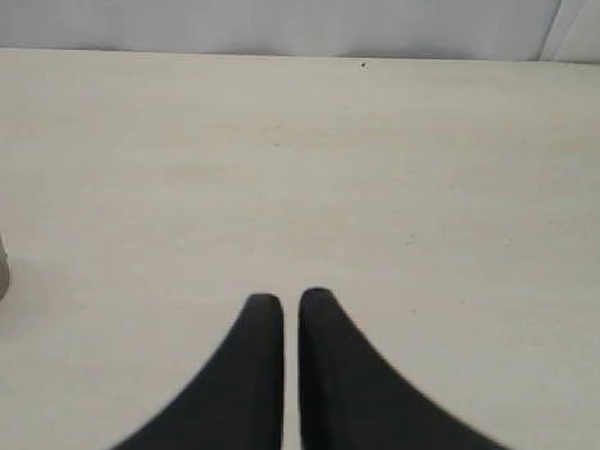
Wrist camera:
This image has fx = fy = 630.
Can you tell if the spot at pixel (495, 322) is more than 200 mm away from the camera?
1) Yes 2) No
1
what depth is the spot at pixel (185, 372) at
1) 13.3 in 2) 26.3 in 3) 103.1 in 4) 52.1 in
1
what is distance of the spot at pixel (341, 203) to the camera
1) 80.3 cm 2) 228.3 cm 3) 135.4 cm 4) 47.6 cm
4
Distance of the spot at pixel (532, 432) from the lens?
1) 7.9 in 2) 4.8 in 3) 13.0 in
3
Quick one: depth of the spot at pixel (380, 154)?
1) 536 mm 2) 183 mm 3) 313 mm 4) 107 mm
1
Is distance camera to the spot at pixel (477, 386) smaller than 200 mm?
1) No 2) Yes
1
